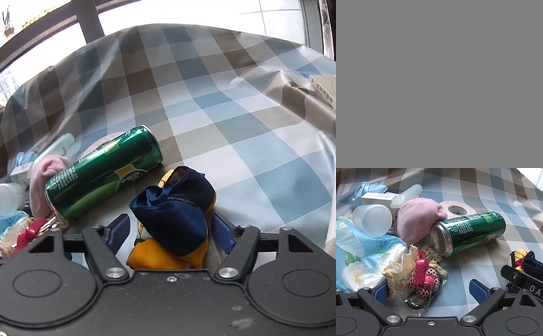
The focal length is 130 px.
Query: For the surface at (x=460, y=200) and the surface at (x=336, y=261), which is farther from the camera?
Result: the surface at (x=460, y=200)
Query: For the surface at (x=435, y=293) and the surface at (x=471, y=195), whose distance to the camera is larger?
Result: the surface at (x=471, y=195)
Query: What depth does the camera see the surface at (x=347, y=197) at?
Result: around 0.265 metres
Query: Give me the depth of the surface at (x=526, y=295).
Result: around 0.076 metres
